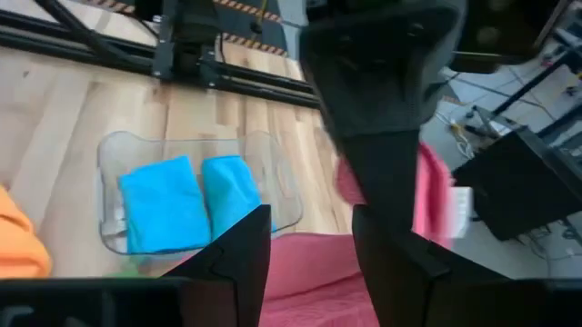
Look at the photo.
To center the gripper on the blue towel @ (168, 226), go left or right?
Easy: left.
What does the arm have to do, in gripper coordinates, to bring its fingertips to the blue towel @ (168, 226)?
The gripper should go 6.9 inches left, 6.5 inches down and 9.9 inches forward.
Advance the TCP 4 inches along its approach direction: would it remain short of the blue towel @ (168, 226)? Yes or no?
yes
